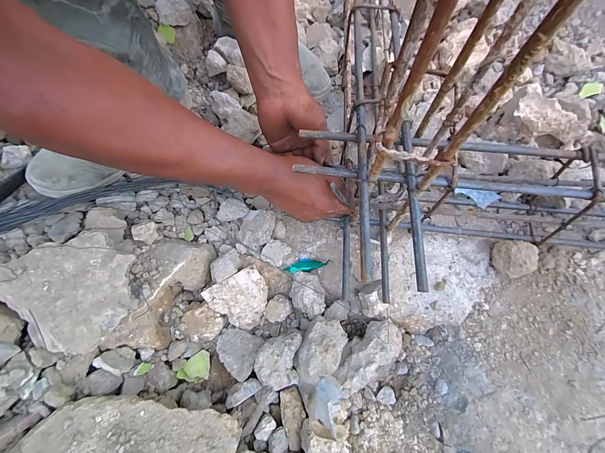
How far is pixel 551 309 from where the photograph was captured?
1.279 feet

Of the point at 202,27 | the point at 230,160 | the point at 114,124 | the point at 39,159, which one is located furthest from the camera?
the point at 202,27

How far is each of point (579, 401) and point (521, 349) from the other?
8.0cm

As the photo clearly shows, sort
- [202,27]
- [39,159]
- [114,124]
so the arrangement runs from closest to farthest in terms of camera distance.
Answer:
[114,124] → [39,159] → [202,27]

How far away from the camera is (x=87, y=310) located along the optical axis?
29.0cm

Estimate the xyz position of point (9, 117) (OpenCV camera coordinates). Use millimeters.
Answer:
(-198, -74, 191)

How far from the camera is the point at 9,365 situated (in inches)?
11.35

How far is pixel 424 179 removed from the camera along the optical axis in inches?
10.82

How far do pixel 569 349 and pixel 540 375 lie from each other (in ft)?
0.18

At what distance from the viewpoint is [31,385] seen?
0.29 meters

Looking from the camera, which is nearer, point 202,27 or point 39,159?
point 39,159

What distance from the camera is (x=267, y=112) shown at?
1.245 feet

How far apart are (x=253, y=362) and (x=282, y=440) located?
90 mm

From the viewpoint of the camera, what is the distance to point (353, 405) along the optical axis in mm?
370

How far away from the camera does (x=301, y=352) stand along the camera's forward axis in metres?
0.34

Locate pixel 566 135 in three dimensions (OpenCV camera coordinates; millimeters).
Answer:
(383, -132, 409)

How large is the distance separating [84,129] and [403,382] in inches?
17.77

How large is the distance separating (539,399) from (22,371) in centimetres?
58.9

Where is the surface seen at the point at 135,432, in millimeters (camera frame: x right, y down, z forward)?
(-164, 202, 276)

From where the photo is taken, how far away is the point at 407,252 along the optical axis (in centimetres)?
42.9

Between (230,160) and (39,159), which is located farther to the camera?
(39,159)

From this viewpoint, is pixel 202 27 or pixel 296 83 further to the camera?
pixel 202 27

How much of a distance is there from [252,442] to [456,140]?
0.38 metres
